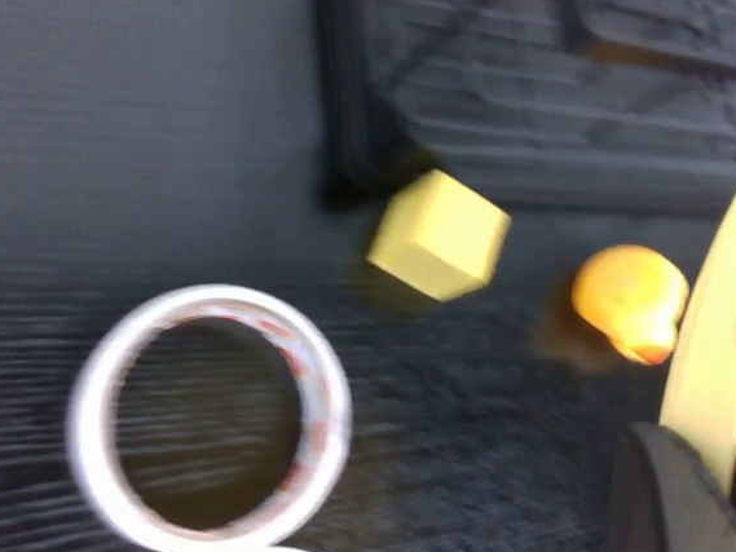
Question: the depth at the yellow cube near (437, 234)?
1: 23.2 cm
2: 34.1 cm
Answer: 2

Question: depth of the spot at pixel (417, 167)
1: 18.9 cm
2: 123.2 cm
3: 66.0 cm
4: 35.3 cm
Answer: 4

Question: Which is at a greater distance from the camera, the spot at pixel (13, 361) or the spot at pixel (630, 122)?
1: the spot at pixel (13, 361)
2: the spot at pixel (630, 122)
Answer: 2

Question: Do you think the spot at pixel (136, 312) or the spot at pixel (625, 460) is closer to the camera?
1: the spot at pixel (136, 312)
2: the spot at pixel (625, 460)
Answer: 2

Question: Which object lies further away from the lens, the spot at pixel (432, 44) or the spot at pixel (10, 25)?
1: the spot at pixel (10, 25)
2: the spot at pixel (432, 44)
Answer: 2

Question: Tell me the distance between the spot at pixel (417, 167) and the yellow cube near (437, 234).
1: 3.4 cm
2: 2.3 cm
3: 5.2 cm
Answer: 1

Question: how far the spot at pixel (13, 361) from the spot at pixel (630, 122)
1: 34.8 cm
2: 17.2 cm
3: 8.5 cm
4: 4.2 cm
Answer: 1

